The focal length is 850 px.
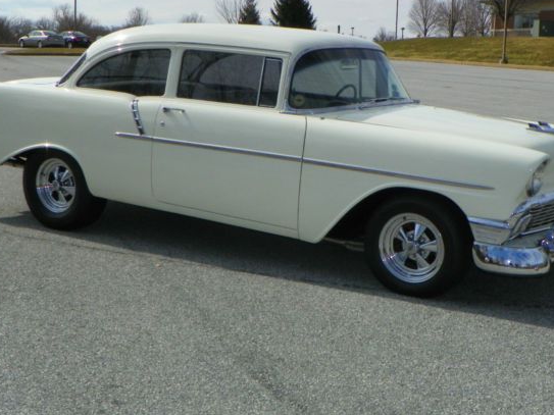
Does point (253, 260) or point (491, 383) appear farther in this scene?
point (253, 260)

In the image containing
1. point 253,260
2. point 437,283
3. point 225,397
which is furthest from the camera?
point 253,260

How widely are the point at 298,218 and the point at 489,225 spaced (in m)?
1.25

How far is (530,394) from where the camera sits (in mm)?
3857

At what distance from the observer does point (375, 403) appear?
373 cm

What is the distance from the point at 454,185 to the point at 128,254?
2.44 m

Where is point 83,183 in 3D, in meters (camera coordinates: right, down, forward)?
(-1.49, -0.19, 6.50)

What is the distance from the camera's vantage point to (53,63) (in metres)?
33.8

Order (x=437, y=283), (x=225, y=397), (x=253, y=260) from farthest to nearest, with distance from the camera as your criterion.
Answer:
(x=253, y=260), (x=437, y=283), (x=225, y=397)

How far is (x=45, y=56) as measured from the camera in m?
41.5

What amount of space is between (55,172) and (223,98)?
1.69 m

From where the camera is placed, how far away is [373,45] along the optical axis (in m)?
6.40

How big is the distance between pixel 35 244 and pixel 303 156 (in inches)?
88.5

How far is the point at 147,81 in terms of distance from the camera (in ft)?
20.5

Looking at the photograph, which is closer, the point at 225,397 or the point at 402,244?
the point at 225,397

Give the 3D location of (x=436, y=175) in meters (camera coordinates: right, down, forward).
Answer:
(0.94, -0.19, 4.98)

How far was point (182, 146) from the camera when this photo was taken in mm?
5927

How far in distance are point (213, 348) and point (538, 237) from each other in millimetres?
2103

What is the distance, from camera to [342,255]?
6221 mm

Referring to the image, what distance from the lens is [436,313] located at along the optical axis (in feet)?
16.2

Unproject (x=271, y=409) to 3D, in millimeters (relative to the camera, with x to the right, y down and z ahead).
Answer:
(-22, 865, 3655)

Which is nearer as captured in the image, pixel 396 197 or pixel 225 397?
pixel 225 397

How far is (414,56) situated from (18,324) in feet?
162
